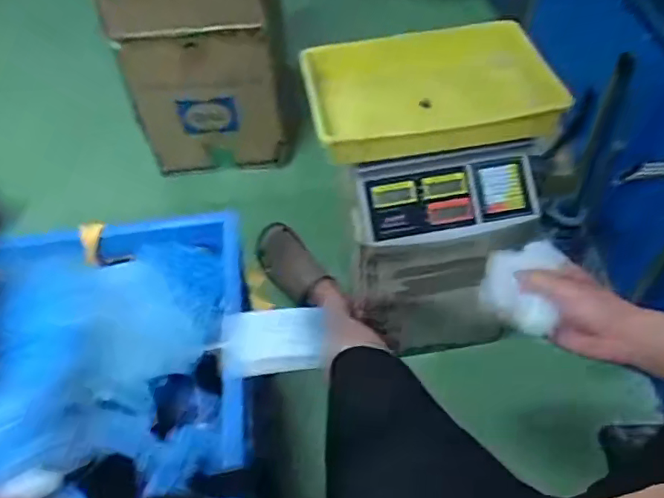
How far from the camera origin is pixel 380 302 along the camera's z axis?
38.82 inches

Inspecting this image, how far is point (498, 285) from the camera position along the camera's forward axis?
560 mm

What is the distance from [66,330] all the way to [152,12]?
2.466 ft

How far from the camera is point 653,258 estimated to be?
3.730 feet

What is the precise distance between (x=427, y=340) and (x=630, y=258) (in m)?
0.48

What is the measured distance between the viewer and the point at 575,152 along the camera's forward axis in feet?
4.30

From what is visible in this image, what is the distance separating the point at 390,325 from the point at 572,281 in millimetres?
539

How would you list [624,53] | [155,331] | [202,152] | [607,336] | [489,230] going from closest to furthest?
[607,336] → [155,331] → [489,230] → [624,53] → [202,152]

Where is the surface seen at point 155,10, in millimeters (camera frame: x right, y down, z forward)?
(-365, -494, 1118)

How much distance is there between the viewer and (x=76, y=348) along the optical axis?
2.204 ft

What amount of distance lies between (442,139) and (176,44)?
78.4 cm

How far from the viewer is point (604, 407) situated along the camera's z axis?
1177 millimetres

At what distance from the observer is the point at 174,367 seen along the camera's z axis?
717mm

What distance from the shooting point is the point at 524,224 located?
0.82 metres

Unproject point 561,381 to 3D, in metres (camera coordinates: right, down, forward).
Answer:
(0.495, 0.287, 1.170)

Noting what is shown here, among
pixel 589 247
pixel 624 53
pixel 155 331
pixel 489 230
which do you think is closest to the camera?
pixel 155 331

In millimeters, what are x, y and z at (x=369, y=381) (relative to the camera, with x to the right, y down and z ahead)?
(47, 163, 666)

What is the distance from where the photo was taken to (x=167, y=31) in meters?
1.20

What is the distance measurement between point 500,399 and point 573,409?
0.16m

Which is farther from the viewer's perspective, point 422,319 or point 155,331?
point 422,319

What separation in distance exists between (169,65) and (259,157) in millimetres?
348

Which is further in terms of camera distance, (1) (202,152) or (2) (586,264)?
(1) (202,152)

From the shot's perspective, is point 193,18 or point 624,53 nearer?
point 624,53
